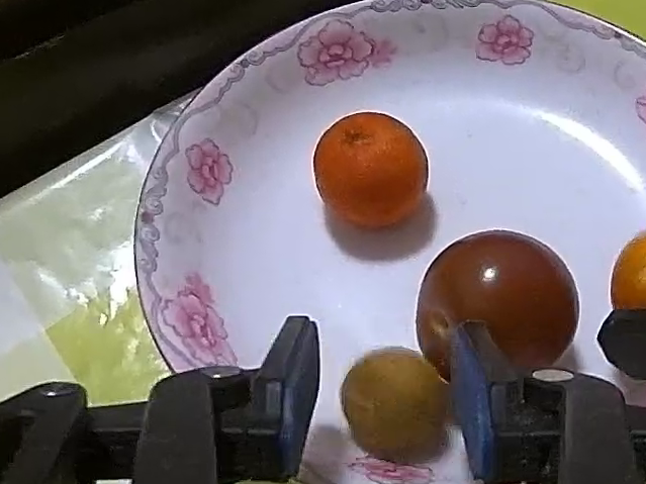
For my lab report, what is the width of the orange at (366, 160)? Report lengths in centimeters. Tell me briefly.

Best guess: 3.3 cm.

what's the real distance the dark brownish tomato at (512, 283) to the white plate at (557, 128)
Report lengths in centimeters. Tell me briefly.

approx 9.4 cm

Find the distance between the dark brownish tomato at (512, 283) and the camera. Report lengths in centimeters. Tell me briefly.

17.3 cm from the camera.

